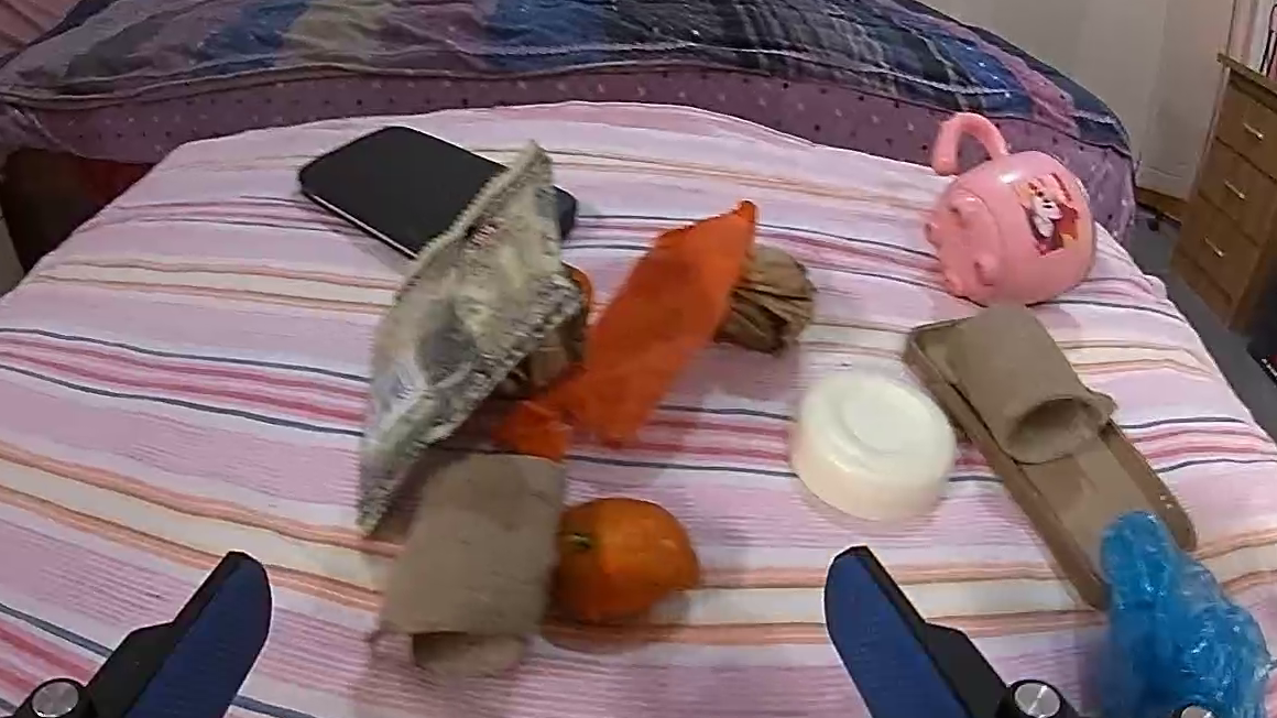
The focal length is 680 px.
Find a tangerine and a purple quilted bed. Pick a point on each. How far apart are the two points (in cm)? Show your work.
Tangerine: at (624, 557), depth ≈ 16.6 cm
Purple quilted bed: at (544, 20), depth ≈ 82.5 cm
Difference across the image ≈ 51.1 cm
Depth difference = 82.5 - 16.6 = 65.9 cm
Distance = sqrt(difference across the image^2 + depth difference^2) = sqrt(51.1^2 + 65.9^2) = 83.4 cm
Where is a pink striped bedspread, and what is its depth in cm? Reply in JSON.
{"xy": [102, 351], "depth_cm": 25.7}
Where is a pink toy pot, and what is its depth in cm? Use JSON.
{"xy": [1012, 224], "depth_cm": 25.6}
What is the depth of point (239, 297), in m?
0.289
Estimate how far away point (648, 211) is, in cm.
34.3
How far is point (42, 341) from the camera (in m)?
0.262
